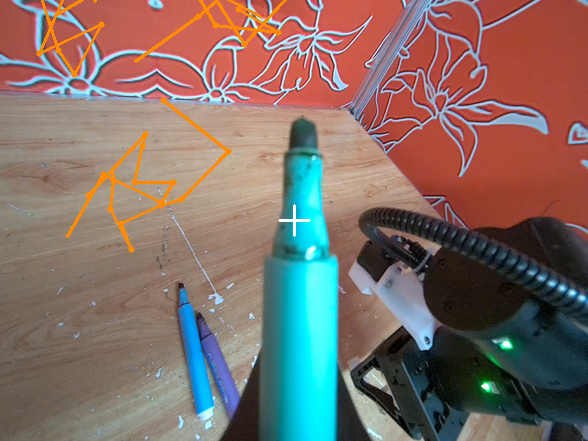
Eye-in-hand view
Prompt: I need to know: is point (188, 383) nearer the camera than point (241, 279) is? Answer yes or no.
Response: yes

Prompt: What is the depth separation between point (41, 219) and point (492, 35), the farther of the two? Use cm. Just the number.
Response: 25.3

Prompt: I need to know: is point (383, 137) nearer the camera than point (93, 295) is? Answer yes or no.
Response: no

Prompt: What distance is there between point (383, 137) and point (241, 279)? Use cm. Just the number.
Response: 63.5

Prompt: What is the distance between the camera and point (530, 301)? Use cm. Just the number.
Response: 10.8

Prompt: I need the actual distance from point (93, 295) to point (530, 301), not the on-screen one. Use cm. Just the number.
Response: 33.6

